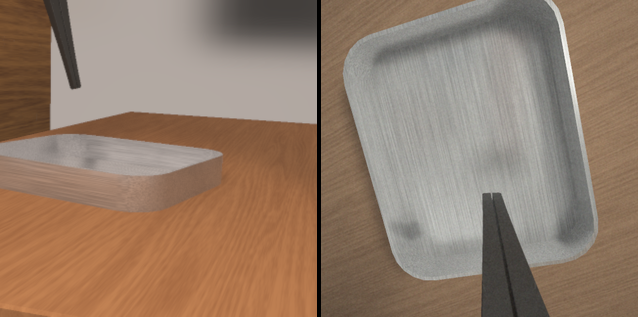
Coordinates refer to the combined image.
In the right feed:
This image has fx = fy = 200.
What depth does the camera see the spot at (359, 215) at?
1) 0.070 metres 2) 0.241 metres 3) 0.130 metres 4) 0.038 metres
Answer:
2
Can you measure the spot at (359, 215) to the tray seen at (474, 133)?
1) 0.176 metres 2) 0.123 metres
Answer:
1
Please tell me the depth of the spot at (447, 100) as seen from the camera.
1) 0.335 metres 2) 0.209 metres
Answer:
2
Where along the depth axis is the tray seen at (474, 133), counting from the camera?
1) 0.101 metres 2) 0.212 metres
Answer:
2
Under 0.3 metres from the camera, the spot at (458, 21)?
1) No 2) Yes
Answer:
2
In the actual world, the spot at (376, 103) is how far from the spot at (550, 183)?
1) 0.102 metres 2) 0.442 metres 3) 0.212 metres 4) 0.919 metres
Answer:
3
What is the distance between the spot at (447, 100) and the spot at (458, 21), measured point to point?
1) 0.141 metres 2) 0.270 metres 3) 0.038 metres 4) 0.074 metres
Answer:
4
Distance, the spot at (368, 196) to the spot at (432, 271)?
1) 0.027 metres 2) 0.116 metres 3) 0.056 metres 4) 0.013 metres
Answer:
2
